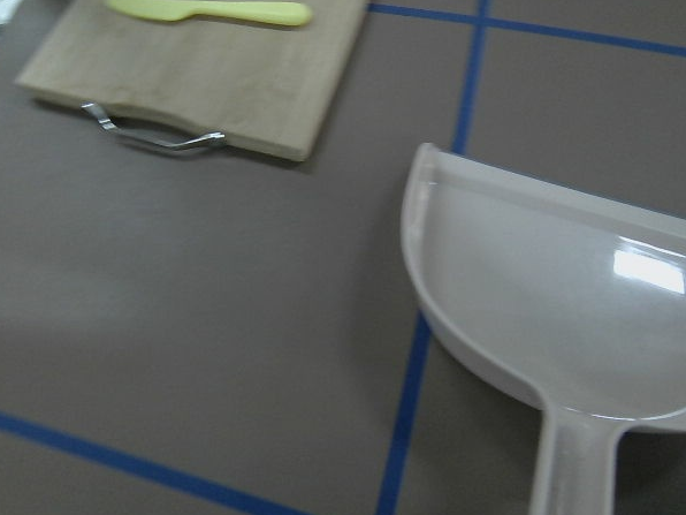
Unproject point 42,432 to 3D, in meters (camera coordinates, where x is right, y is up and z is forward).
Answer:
(-0.179, -0.104, 0.316)

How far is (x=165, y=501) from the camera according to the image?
298 mm

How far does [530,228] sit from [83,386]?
30.2cm

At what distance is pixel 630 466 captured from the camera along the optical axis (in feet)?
0.962

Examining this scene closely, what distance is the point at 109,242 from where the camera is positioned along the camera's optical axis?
1.210 feet

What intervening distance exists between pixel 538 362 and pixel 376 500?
12.3cm

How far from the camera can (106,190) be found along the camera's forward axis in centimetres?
38.7

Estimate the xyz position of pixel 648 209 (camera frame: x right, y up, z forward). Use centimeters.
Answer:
(20.6, 3.3, 36.2)

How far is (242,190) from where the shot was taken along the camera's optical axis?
1.252ft

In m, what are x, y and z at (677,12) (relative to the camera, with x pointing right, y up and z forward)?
(0.271, 0.199, 0.434)

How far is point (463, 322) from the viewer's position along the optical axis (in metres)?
0.333

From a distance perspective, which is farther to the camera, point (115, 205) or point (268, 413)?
point (115, 205)

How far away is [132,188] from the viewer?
15.23 inches

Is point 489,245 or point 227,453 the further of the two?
point 489,245

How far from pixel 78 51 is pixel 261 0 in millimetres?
154

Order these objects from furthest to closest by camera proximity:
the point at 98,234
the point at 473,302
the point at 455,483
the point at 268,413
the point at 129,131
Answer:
the point at 129,131, the point at 98,234, the point at 473,302, the point at 268,413, the point at 455,483

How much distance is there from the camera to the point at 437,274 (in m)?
0.347

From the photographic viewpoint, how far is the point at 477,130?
0.394 meters

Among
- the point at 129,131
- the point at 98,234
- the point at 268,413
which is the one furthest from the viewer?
the point at 129,131

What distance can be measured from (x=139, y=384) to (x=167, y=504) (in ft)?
0.235

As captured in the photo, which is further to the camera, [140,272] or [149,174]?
[149,174]

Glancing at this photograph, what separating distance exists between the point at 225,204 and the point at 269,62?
122 mm

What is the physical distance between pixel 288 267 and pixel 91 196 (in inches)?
6.19
